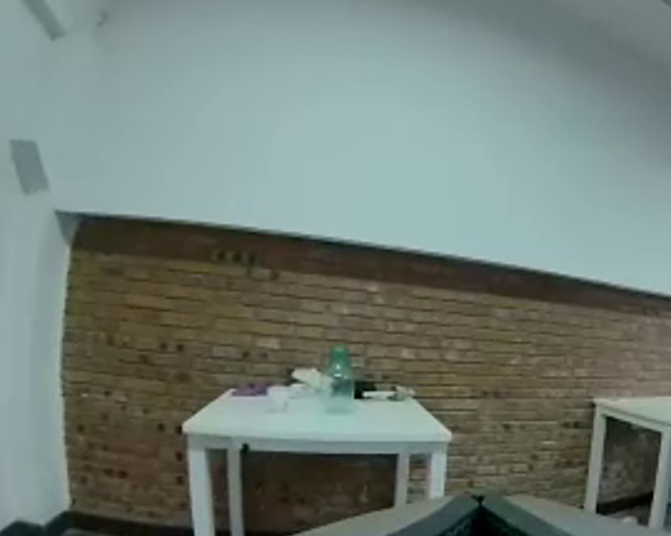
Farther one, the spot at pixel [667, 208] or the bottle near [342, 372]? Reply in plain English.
I'd go with the spot at pixel [667, 208].
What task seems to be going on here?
Perhaps picking up or tidying tabletop items
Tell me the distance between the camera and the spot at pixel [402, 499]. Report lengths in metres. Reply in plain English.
Maybe 1.54 meters.
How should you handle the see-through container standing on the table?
Grip it gently around its body and keep it upright so that it doesn't tip over.
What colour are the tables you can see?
White
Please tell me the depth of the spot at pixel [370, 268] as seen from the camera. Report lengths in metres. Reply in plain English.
I'd say 1.79 meters.
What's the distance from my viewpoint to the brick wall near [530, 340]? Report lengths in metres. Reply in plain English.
Its depth is about 1.74 meters.
